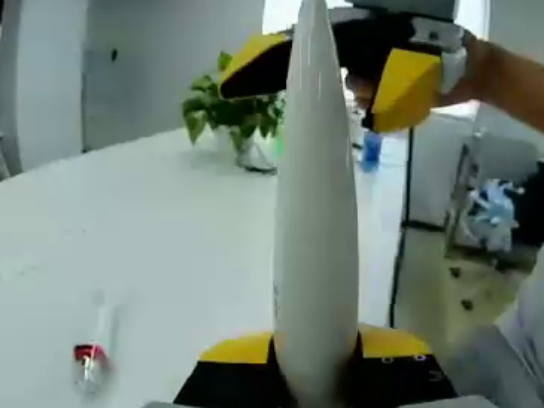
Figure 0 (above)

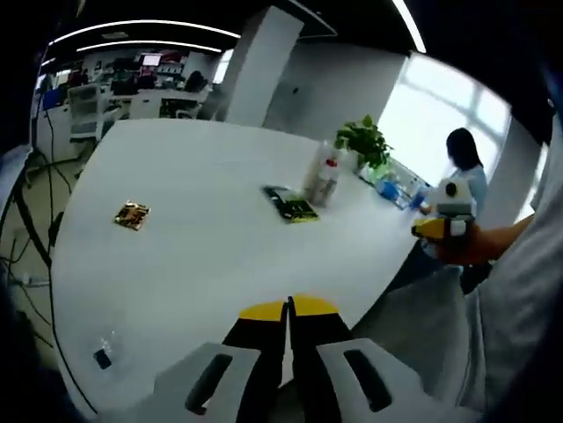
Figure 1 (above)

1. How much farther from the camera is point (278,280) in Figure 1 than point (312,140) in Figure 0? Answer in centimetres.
20.3 centimetres
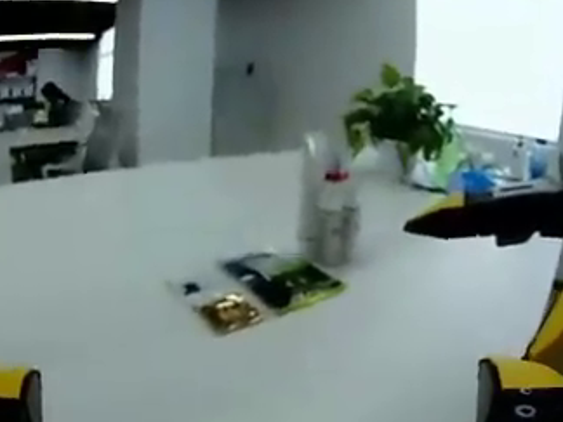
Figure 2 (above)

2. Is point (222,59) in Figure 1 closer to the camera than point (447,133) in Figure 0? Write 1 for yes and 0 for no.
0
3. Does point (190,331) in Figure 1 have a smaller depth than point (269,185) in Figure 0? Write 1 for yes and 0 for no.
1
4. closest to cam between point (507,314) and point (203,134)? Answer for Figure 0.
point (507,314)
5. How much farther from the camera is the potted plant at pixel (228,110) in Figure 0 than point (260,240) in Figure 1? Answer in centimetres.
64.8 centimetres
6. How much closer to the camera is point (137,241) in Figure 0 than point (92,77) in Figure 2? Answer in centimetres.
430.9 centimetres
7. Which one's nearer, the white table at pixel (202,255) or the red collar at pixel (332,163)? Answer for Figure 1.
the white table
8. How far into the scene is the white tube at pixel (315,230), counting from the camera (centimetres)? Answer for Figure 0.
8.1 centimetres
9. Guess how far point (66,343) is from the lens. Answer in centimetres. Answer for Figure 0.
31.7 centimetres
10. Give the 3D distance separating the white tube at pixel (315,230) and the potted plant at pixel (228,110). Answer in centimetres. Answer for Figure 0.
97.4 centimetres
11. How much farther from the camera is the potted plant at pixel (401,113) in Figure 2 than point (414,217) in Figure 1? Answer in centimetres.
21.0 centimetres
